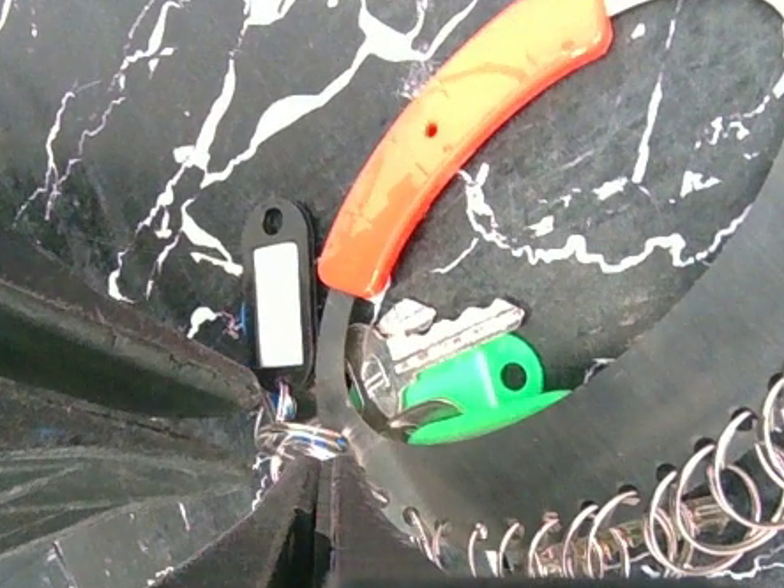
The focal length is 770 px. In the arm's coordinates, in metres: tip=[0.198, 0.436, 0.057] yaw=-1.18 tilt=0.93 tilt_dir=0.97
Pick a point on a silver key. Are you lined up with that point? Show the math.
Silver key: pixel (410, 341)
Spot straight below the gripper: (398, 443)
Error right in the picture ≈ 0.000 m
Error up in the picture ≈ 0.023 m
Picture right, in the arm's axes = (cos(yaw), sin(yaw)) = (cos(-1.18), sin(-1.18)) = (0.381, -0.925)
Picture up, in the arm's axes = (-sin(yaw), cos(yaw)) = (0.925, 0.381)
Move = error right × picture right + error up × picture up = 0.000 × (0.381, -0.925) + 0.023 × (0.925, 0.381) = (0.021, 0.009) m
Target = tip + move = (0.198, 0.436) + (0.021, 0.009) = (0.219, 0.445) m
Length of the move = √(0.021² + 0.009²) = 0.023 m
Lined up (within 0.02 m)? 0.023 ≥ 0.02, so no
